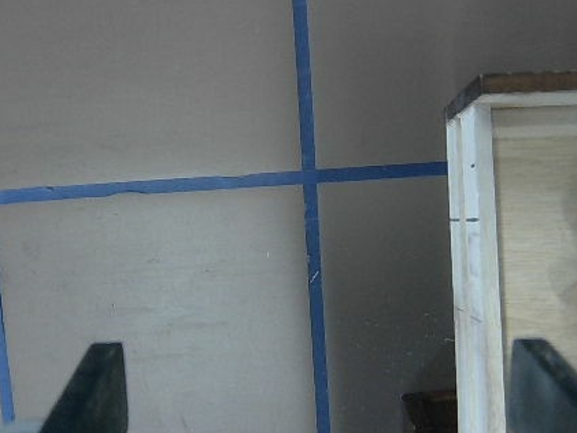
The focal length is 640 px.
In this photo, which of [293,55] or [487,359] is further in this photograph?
[293,55]

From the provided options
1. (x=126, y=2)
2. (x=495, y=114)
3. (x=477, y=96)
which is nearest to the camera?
(x=477, y=96)

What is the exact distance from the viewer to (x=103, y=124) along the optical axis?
453mm

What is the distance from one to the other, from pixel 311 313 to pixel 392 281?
6.3 cm

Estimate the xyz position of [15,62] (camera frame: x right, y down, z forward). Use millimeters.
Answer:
(-195, -110, 448)

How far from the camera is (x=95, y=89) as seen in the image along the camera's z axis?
450 mm

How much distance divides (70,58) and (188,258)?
0.166 m

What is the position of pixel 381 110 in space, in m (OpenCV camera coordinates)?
(0.065, -0.074, 0.448)

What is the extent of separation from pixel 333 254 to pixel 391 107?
0.366ft

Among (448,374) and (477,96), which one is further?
(448,374)

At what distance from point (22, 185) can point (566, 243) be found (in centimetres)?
36.2

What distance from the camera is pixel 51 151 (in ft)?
1.498

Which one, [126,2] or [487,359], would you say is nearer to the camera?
[487,359]

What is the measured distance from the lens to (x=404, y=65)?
0.443m

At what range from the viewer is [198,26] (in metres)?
0.443

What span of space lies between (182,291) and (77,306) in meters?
0.080

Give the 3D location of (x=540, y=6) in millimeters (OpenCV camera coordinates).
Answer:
(172, -143, 436)

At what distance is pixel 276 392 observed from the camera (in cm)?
47.7

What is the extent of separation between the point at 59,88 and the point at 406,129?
0.248 meters

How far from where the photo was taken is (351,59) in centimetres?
44.4

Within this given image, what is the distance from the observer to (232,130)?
45.2cm

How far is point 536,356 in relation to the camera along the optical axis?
0.134 meters

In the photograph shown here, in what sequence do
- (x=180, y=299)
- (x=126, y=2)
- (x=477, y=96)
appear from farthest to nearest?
(x=180, y=299) > (x=126, y=2) > (x=477, y=96)
